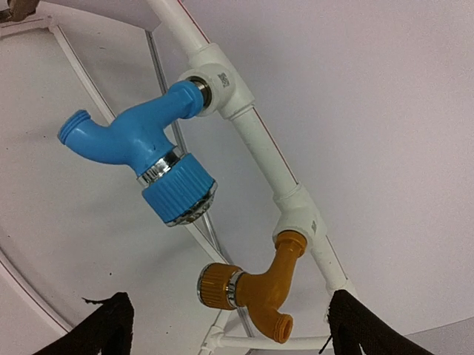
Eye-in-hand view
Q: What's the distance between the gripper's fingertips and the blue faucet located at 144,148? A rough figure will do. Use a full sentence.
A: The separation between the fingertips and the blue faucet located at 144,148 measures 0.09 m.
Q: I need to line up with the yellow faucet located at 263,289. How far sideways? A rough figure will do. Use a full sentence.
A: The arm's lateral step to align the jaws with the yellow faucet located at 263,289 is 0.02 m right.
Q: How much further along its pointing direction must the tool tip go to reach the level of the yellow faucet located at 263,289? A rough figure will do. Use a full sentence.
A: Along where the gripper points, the separation between its tips and the yellow faucet located at 263,289 is 0.06 m.
